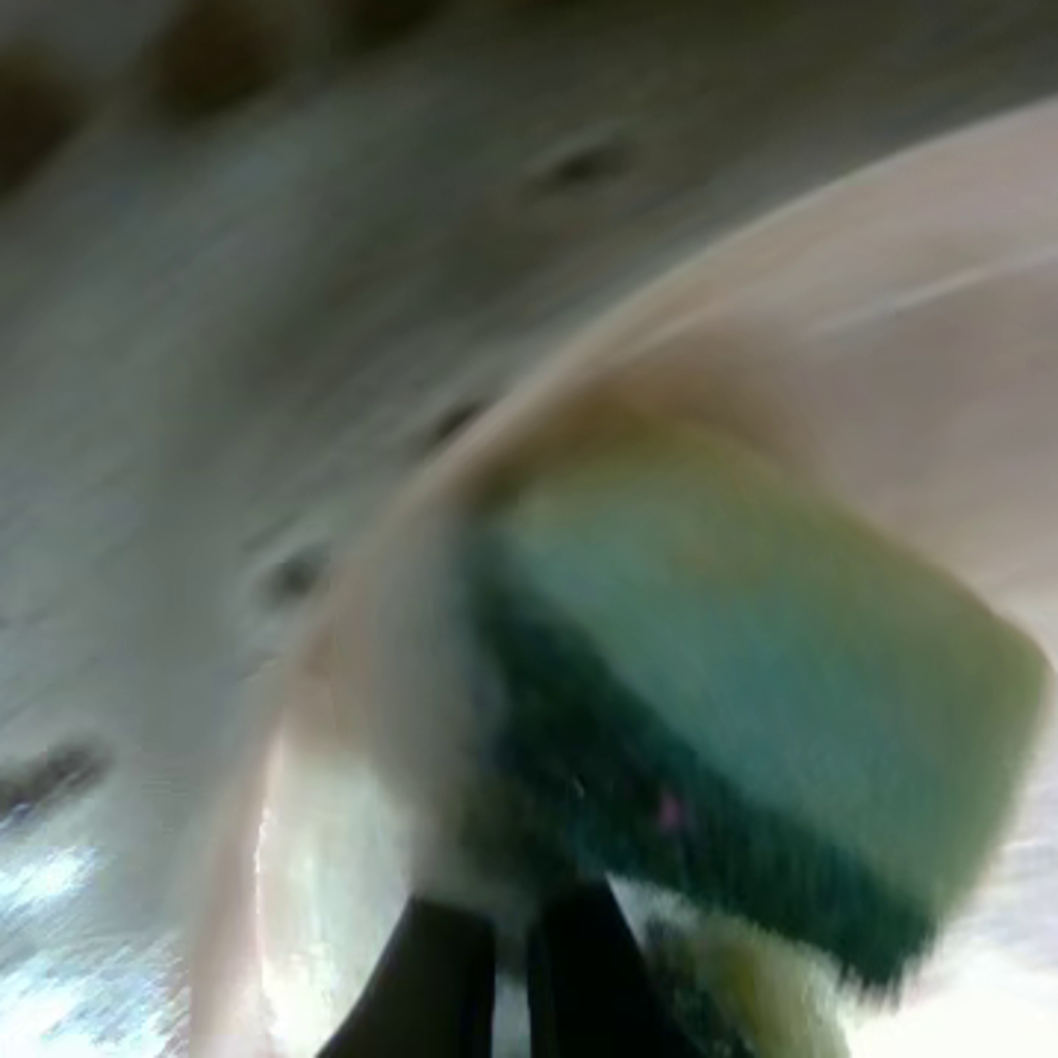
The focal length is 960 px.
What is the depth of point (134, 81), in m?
0.079
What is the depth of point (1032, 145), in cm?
8.2
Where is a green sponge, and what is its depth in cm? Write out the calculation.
Location: (770, 694)
Edge pixels: (650, 881), (810, 494)
Apparent size = √((810 - 650)² + (881 - 494)²) = 419 px
Real size ≈ 4.1 cm
Depth = focal length × real size / apparent size = 960 × 4.1 / 419 = 9.4 cm
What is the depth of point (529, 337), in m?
0.086
